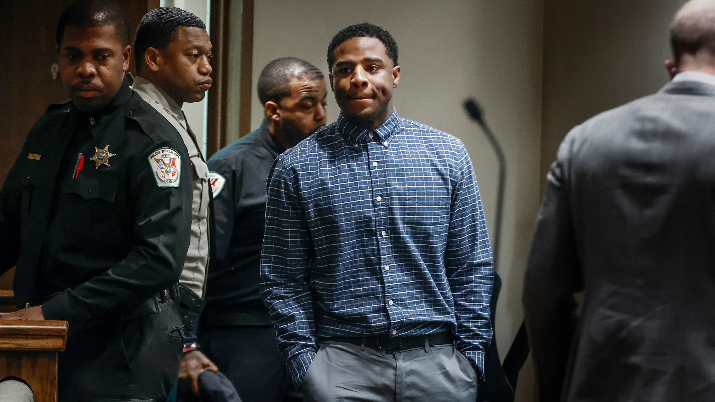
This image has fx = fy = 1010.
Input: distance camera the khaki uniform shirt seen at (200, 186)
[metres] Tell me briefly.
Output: About 2.43 meters from the camera.
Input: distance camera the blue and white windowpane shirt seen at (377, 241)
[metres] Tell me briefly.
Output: About 2.18 meters from the camera.
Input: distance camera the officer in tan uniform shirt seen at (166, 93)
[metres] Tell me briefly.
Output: About 2.52 meters from the camera.
